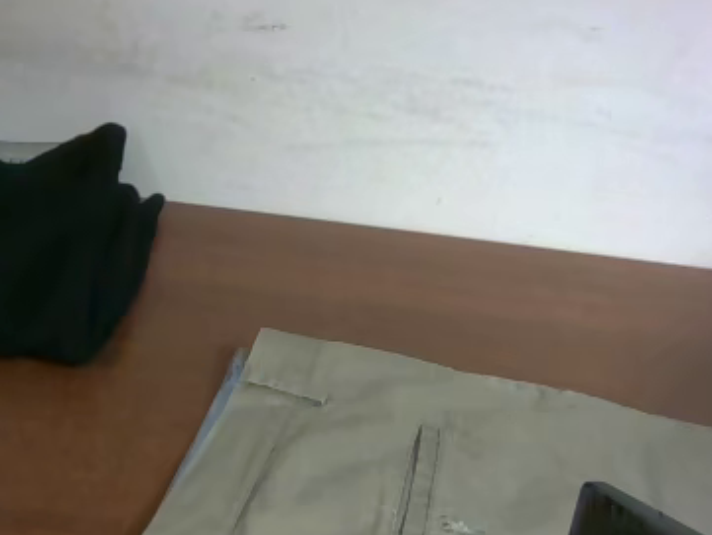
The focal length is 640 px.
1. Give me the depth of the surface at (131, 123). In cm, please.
approximately 58.5 centimetres
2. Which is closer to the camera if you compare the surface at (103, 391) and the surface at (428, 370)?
the surface at (103, 391)
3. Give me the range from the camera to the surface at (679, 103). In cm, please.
approximately 61.7 centimetres
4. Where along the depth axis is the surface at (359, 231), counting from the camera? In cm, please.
approximately 63.0 centimetres
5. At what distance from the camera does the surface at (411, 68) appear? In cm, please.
approximately 58.3 centimetres
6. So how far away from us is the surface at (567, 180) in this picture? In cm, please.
approximately 64.2 centimetres
